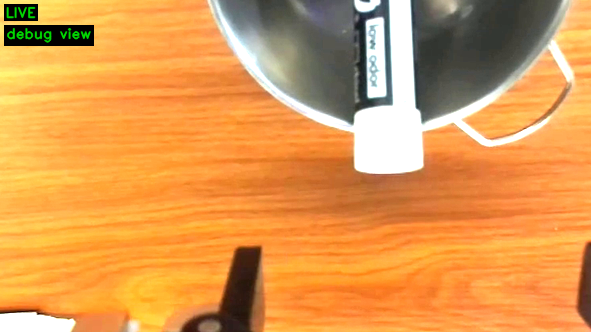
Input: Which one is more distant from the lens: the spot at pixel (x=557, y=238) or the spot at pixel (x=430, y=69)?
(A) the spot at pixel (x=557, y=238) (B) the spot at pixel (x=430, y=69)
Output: A
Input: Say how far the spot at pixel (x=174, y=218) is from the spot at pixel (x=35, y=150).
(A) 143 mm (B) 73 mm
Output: B
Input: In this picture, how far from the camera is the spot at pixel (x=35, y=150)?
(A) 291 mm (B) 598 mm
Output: A
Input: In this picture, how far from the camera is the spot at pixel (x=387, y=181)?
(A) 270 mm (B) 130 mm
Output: A
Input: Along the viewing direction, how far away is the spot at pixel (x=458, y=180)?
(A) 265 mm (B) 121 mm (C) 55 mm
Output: A
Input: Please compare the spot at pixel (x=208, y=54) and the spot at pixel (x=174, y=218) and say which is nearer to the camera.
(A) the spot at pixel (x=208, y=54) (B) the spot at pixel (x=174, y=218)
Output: A
